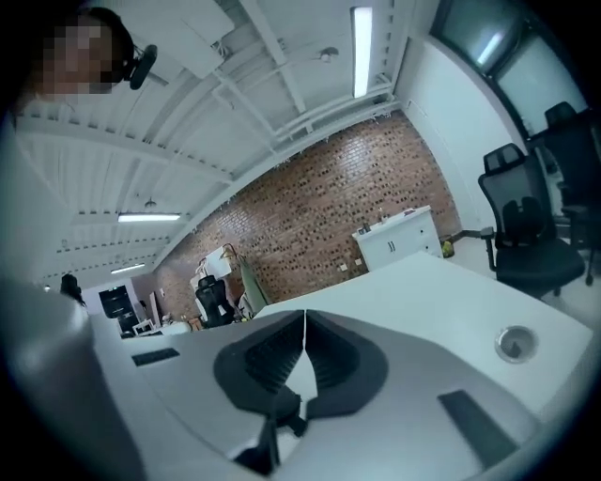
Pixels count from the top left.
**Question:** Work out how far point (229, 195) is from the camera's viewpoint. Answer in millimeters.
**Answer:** 2579 mm.

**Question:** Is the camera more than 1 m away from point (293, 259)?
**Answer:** Yes.

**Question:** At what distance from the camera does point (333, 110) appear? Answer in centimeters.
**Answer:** 160 cm.

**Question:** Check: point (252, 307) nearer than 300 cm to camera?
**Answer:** Yes.

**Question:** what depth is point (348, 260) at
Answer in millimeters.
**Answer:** 2115 mm.

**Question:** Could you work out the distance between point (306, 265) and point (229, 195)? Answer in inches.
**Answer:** 80 in.

